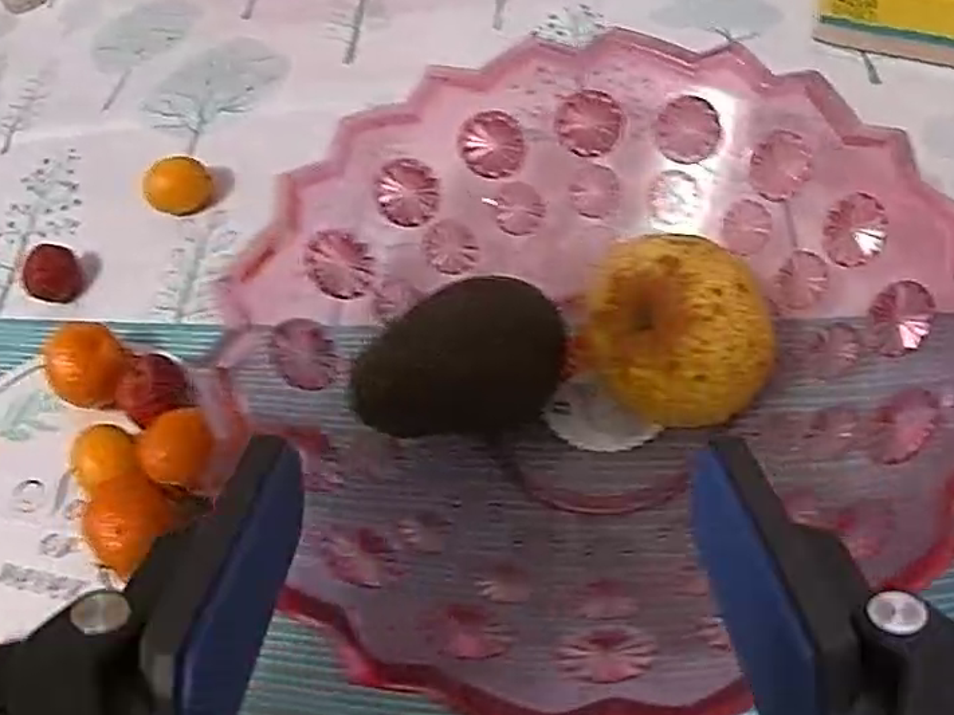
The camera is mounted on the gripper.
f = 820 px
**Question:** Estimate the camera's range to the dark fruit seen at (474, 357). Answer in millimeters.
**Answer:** About 275 mm from the camera.

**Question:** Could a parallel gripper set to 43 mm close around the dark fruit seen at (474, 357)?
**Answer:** no

